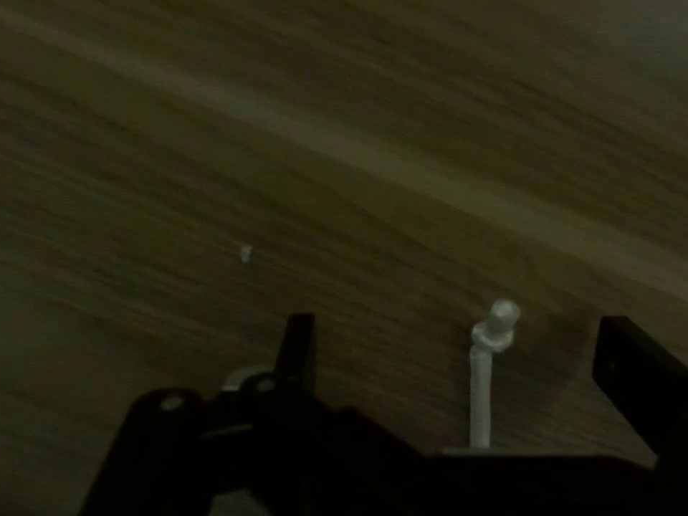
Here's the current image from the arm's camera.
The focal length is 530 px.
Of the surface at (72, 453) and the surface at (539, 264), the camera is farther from the surface at (72, 453).
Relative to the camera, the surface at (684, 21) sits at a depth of 0.136 metres.
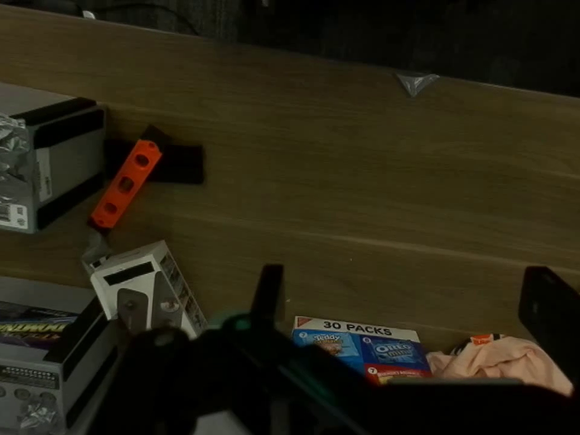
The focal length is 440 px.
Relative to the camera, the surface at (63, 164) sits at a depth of 0.611 metres.
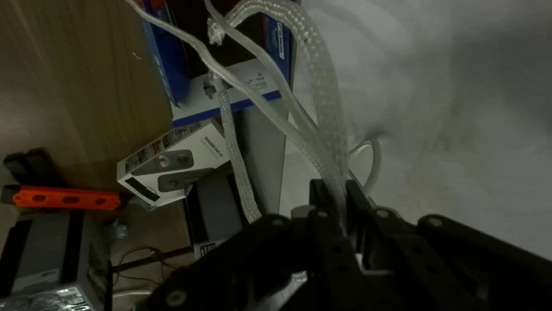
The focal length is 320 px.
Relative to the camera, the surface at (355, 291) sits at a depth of 0.077 metres.
